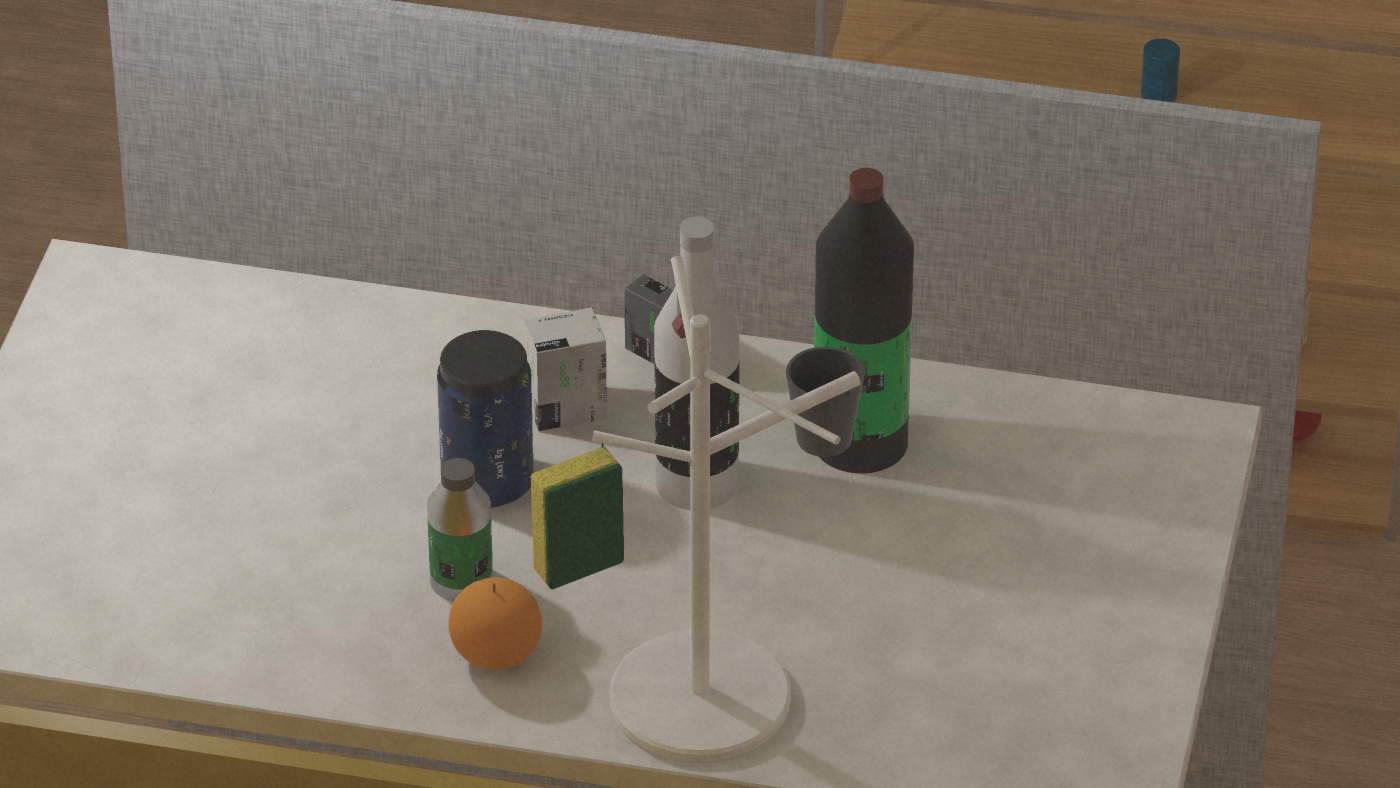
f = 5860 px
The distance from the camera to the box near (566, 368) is 18 ft.
